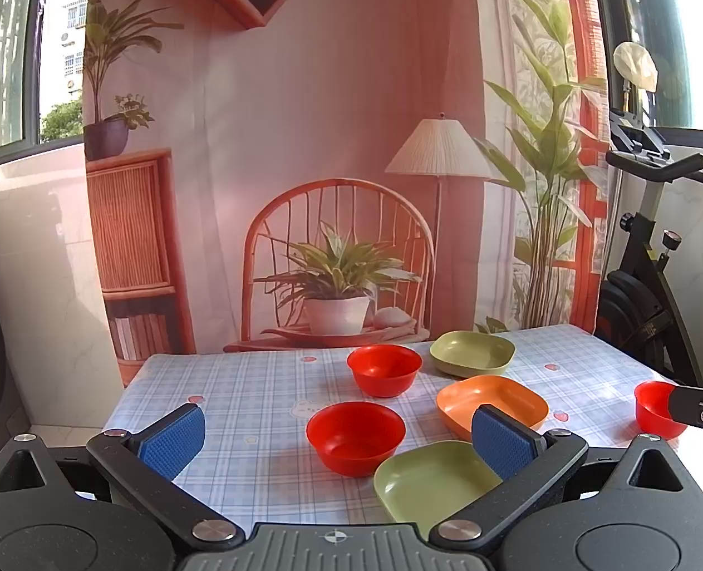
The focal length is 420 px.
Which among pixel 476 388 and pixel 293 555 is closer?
pixel 293 555

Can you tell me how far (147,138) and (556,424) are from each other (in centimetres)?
91.3

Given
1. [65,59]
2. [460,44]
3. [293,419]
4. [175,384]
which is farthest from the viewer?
[65,59]

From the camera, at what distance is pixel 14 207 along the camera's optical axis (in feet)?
3.539

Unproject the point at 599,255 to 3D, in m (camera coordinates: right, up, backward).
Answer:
(0.683, 0.090, -0.999)

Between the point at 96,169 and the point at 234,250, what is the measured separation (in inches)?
14.33

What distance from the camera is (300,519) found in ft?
1.308

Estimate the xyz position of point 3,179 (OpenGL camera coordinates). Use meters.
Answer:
(-1.219, 0.400, -1.049)

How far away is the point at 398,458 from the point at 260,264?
54.5cm

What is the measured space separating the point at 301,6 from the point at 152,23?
0.320 m

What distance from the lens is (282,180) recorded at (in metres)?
0.828

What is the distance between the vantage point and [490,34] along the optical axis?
2.601ft

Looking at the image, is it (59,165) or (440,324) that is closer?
(440,324)

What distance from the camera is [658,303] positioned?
2.965 feet

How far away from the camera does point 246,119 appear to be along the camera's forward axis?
78.1 cm

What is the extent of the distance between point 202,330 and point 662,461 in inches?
36.14

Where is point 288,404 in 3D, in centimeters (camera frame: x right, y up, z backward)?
(-9.8, -18.5, -62.5)

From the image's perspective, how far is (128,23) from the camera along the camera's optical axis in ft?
2.201

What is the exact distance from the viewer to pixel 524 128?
0.871 metres

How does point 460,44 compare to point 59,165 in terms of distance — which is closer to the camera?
point 460,44

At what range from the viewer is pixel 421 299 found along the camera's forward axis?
37.95 inches

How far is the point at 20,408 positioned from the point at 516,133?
6.282ft

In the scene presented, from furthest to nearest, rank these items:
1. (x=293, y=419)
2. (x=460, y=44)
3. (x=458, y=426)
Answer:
(x=460, y=44) → (x=293, y=419) → (x=458, y=426)
